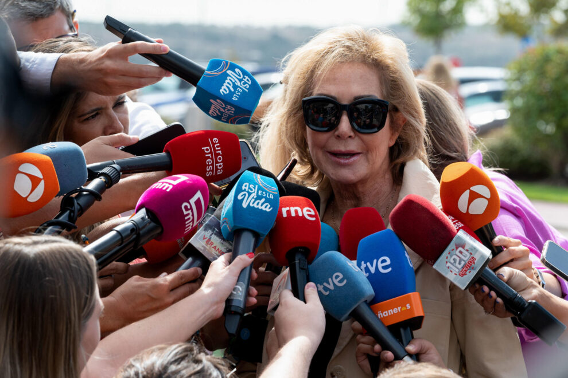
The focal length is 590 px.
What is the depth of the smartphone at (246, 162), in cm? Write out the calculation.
Edge pixels: (249, 143), (222, 189)
Real size parallel to the image plane ~ 21.0 cm
Size in the image = sqrt((249 - 222)**2 + (189 - 143)**2) = 53 px
Distance = focal length * real size / size in the image = 590 * 21.0 / 53 = 233.8 cm
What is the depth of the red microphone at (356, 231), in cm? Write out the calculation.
Edge pixels: (378, 212), (340, 252)
Real size parallel to the image plane ~ 19.8 cm
Size in the image = sqrt((378 - 340)**2 + (252 - 212)**2) = 55 px
Distance = focal length * real size / size in the image = 590 * 19.8 / 55 = 212.4 cm
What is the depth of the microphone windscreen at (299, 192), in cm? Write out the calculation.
Edge pixels: (282, 184), (320, 203)
Real size parallel to the image plane ~ 17.0 cm
Size in the image = sqrt((320 - 282)**2 + (203 - 184)**2) = 42 px
Distance = focal length * real size / size in the image = 590 * 17.0 / 42 = 238.8 cm
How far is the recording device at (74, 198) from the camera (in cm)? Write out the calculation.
Edge pixels: (114, 163), (49, 235)
Real size parallel to the image plane ~ 27.2 cm
Size in the image = sqrt((114 - 49)**2 + (235 - 163)**2) = 97 px
Distance = focal length * real size / size in the image = 590 * 27.2 / 97 = 165.4 cm
